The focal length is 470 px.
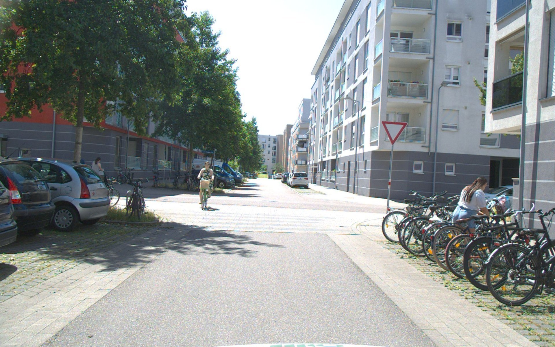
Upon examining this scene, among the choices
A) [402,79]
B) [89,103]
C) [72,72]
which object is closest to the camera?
[72,72]

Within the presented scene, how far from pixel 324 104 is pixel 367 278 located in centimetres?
5571

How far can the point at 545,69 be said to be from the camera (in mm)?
12753

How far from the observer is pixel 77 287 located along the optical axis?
6003mm

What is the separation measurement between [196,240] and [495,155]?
1048 inches

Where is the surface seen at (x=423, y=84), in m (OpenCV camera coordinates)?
(9.44, -5.47, 31.12)

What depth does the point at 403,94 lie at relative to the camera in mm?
31164

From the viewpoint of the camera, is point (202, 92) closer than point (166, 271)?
No

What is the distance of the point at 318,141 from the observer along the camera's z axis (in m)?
71.5

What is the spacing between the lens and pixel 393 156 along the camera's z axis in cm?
3170

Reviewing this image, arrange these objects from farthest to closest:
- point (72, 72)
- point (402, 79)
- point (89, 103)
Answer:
point (402, 79) → point (89, 103) → point (72, 72)

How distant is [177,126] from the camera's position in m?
33.1

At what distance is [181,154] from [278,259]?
54450mm

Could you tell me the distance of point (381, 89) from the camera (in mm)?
31063

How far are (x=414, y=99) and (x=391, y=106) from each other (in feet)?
7.85

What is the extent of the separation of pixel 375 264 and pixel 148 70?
1006 centimetres

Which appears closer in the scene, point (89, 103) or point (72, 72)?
point (72, 72)

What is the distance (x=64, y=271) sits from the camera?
677 centimetres

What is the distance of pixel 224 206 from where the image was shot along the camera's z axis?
63.8ft

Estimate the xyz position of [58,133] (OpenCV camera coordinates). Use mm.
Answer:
(-14442, -2288, 30117)

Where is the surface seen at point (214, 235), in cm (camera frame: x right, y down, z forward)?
(-162, 148, 1122)

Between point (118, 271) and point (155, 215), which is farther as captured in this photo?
point (155, 215)

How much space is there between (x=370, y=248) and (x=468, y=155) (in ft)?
78.5
